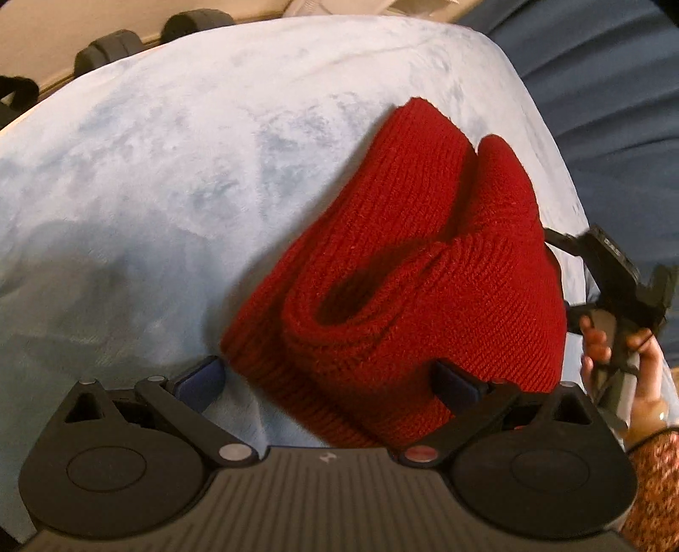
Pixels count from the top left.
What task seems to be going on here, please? Folding or handling a knitted item
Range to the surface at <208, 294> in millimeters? About 143 millimeters.
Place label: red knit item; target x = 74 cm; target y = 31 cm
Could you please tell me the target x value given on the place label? The target x value on the label is 74 cm.
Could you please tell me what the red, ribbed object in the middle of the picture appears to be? A knitted garment or cloth
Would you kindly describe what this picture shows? A red knitted item lies partly folded on a mottled pale blue and white surface, with a black gripper in the foreground and a hand holding another black device at the right.
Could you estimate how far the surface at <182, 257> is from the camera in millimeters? Depth: 138 millimeters.
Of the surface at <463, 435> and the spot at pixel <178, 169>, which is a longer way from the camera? I'd go with the spot at pixel <178, 169>.
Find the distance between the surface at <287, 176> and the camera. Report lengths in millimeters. Somewhere near 183 millimeters.
